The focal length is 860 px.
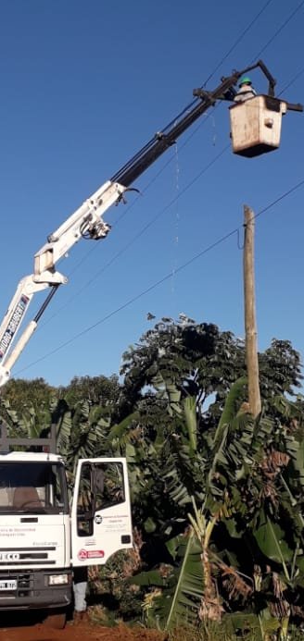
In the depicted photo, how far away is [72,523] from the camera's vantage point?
38.8 ft

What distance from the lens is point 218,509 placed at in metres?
11.9

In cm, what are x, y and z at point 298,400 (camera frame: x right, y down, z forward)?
(356, 196, 2071)

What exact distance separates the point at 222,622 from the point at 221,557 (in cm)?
142

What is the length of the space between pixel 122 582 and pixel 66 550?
4.35 m

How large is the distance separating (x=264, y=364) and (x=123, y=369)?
3.82 m

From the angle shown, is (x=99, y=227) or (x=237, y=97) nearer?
(x=237, y=97)

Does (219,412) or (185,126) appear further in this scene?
(219,412)

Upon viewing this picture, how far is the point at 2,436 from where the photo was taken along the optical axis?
42.3 ft

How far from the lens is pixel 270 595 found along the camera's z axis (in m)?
11.6

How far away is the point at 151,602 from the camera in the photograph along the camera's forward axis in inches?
454

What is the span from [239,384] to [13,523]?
3816mm

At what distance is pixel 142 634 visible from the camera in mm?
10918

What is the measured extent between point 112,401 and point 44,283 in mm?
9386

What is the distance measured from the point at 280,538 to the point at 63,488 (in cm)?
312

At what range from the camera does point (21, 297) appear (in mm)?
15881

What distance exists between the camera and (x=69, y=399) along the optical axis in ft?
61.7

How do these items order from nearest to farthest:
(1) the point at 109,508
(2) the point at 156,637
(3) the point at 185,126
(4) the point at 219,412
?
1. (2) the point at 156,637
2. (1) the point at 109,508
3. (3) the point at 185,126
4. (4) the point at 219,412

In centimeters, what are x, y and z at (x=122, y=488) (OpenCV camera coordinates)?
(-43, 249, 1251)

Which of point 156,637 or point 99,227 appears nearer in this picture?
point 156,637

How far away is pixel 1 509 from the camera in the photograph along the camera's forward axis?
11581 millimetres

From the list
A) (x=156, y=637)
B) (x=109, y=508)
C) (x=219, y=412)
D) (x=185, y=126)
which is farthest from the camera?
(x=219, y=412)

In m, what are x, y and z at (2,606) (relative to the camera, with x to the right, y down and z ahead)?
(-1.94, 3.72, 10.91)
